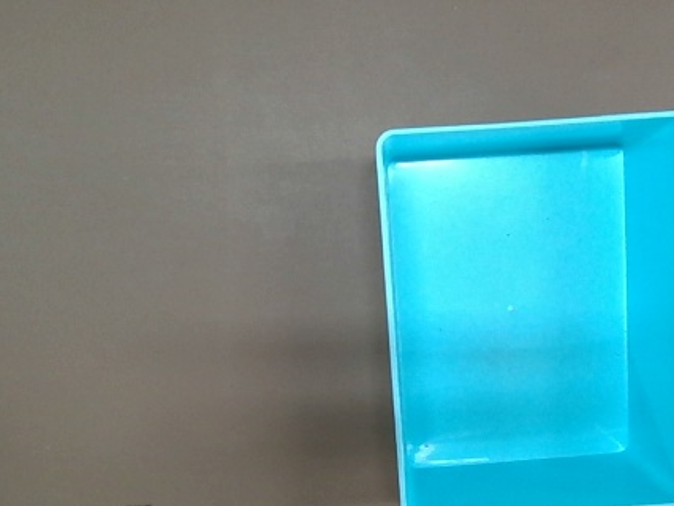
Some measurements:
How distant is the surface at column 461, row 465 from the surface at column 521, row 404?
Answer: about 3.3 in
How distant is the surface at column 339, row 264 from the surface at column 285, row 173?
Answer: about 3.8 in
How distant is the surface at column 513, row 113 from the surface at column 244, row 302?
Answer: about 12.0 in
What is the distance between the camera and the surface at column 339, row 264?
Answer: about 22.7 in
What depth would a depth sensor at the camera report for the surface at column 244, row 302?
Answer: about 23.0 in
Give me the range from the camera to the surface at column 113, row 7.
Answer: about 22.8 in
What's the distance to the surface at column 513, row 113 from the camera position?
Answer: about 22.1 in
